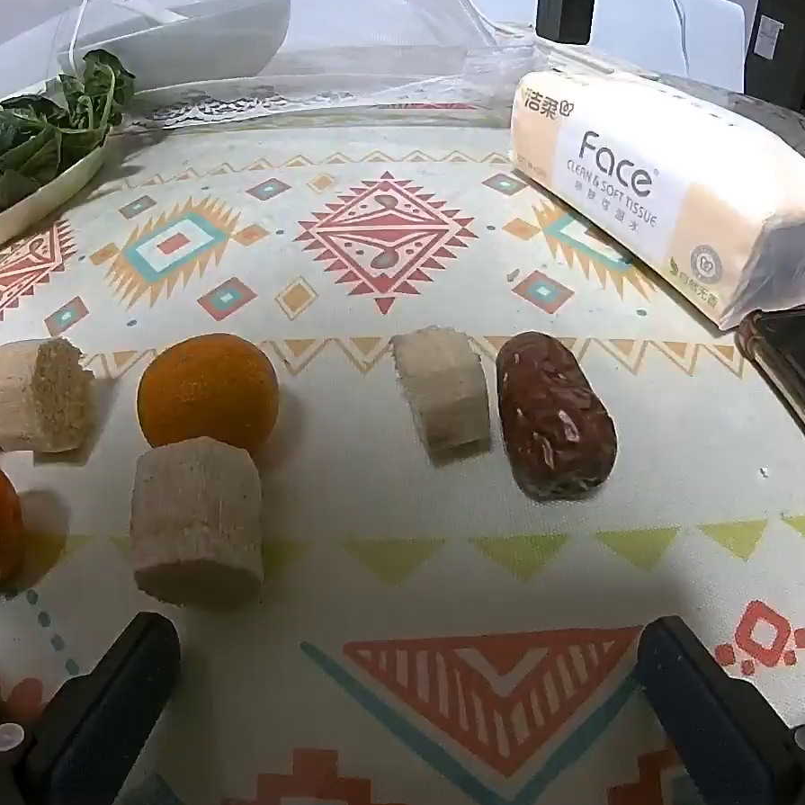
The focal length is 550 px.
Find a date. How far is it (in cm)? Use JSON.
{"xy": [555, 419], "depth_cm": 12.1}
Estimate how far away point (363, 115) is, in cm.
29.2
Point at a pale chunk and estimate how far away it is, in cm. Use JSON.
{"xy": [197, 527], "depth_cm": 10.1}
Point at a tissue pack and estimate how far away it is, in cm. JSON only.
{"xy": [676, 185], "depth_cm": 15.7}
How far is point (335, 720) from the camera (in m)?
0.105
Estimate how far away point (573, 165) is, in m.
0.200
